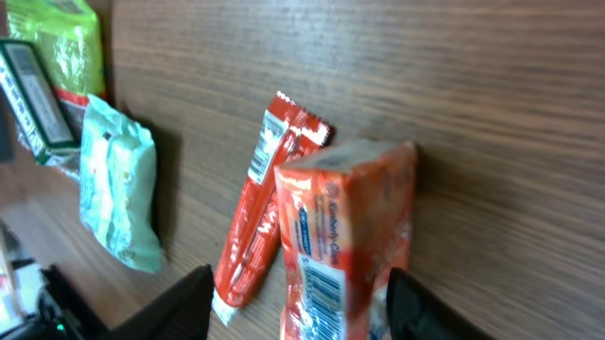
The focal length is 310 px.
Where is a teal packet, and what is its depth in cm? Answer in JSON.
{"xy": [118, 145], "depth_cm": 19.8}
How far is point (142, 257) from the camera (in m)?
0.235
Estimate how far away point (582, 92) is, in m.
0.083
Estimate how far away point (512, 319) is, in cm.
10.6
